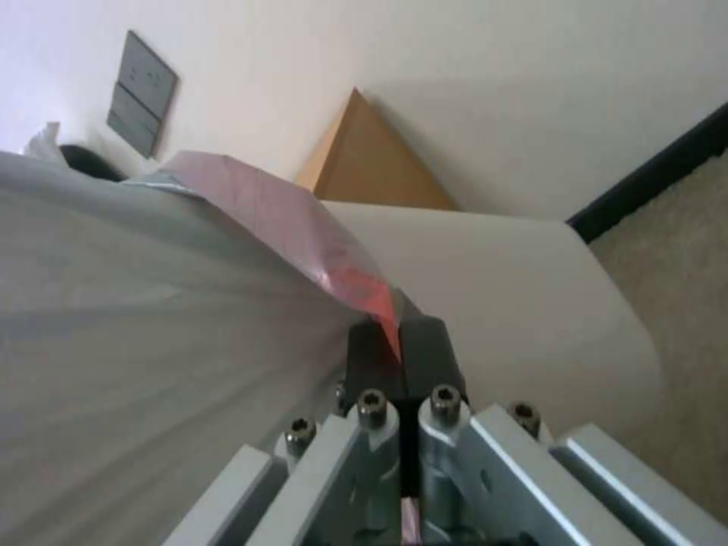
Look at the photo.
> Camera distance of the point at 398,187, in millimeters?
~560 mm
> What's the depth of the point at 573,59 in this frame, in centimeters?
~51.7 cm
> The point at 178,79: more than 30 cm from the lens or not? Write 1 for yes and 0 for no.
1
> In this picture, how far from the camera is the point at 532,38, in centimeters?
~51.2 cm
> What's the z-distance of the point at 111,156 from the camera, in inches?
~29.9 in
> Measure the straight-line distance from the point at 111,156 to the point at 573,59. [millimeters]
~858 mm
